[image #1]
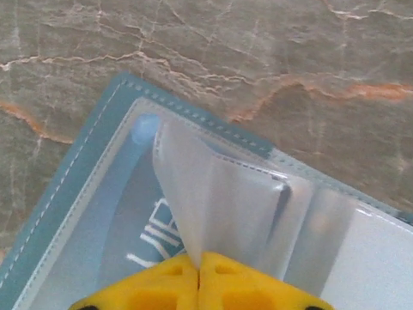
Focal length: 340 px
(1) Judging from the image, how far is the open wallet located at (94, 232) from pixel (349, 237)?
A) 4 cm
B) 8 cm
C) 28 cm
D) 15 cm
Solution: B
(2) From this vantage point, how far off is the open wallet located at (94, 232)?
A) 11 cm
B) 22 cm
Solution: A
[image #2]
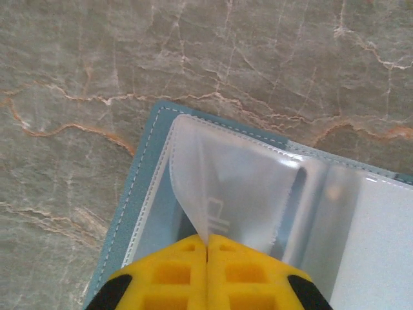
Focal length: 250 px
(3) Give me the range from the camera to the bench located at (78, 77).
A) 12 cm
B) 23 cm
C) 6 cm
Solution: A
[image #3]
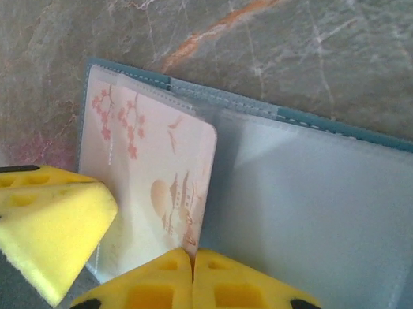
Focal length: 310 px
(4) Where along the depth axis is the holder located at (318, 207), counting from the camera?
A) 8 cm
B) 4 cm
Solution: A
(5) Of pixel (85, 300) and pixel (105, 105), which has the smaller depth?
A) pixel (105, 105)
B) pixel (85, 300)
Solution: B
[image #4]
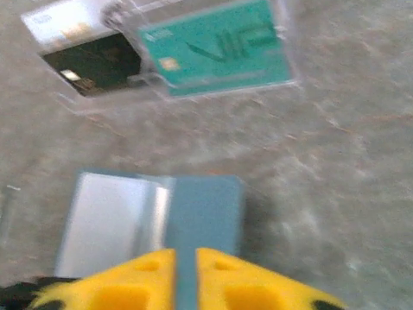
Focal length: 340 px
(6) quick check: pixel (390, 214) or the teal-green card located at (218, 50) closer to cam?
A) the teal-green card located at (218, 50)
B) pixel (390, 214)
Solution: B
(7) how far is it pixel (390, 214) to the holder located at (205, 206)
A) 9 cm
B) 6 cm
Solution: A
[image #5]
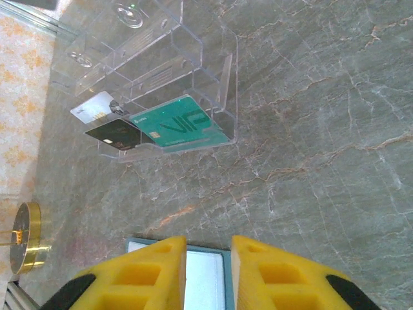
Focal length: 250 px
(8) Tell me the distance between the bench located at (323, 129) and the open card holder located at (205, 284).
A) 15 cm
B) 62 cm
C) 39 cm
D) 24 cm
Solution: A
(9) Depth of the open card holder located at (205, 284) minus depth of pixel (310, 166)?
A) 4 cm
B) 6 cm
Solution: A
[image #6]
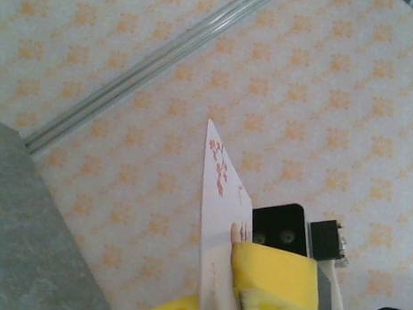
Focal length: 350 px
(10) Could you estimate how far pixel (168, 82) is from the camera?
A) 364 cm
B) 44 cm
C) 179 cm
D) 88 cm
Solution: D
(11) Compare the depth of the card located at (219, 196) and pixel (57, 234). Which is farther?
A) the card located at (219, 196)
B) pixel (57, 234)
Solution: B
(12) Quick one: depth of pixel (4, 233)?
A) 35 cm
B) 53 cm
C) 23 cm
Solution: B
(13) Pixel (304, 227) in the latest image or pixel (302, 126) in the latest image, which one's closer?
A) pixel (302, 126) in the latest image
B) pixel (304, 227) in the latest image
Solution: B
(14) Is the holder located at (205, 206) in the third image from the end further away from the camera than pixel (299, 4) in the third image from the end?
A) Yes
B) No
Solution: B
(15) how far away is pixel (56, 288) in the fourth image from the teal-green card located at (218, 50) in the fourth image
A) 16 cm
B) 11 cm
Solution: A
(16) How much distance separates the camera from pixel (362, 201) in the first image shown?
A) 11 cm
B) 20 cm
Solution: A
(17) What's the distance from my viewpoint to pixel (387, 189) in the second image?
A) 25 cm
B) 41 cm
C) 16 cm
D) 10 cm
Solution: D
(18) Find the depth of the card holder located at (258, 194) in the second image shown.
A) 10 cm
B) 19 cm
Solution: A
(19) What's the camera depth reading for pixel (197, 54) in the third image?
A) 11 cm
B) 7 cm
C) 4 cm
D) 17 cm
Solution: A
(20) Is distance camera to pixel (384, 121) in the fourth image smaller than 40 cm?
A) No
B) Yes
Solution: B
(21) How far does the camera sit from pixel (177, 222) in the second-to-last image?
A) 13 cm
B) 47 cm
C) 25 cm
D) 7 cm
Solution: C
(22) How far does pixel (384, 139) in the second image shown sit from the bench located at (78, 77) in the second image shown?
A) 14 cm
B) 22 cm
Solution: A
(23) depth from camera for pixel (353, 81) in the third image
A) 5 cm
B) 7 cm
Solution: B
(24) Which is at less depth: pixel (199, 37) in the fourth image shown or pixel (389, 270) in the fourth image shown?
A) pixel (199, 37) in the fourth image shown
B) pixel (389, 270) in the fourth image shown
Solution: B
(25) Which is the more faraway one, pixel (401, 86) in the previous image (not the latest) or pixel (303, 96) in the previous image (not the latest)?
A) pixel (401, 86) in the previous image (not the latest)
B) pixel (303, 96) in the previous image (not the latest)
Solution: B
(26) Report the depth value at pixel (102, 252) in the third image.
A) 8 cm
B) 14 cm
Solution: B
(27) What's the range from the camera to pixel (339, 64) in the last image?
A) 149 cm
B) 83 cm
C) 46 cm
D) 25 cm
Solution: B
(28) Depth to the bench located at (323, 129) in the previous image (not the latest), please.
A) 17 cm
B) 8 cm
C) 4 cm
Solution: A
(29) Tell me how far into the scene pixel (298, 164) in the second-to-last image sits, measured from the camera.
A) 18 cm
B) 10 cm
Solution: A
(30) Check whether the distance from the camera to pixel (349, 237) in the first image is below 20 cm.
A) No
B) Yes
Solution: B
